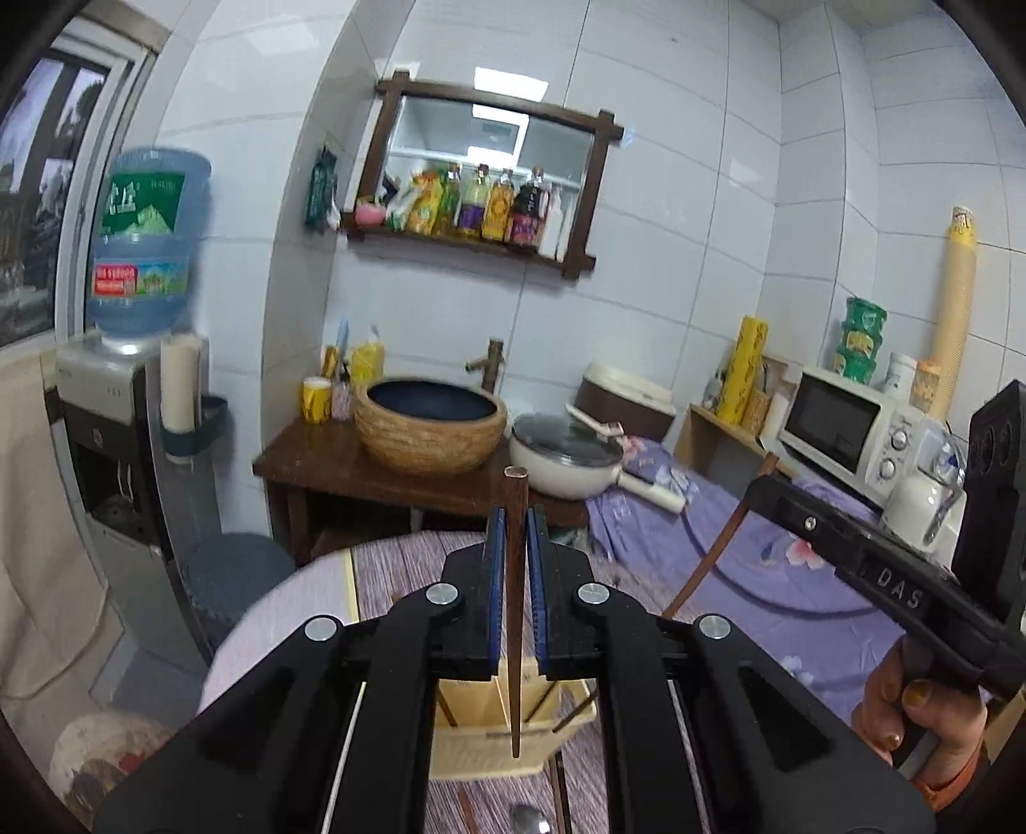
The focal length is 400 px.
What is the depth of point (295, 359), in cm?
95.8
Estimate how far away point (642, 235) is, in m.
1.156
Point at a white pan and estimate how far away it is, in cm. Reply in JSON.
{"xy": [565, 462], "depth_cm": 86.8}
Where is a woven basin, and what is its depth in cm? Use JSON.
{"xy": [429, 424], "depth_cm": 82.5}
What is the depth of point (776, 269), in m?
1.175
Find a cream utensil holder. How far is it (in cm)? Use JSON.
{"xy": [487, 738], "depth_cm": 23.7}
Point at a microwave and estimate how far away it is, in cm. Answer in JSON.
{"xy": [847, 437], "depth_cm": 76.4}
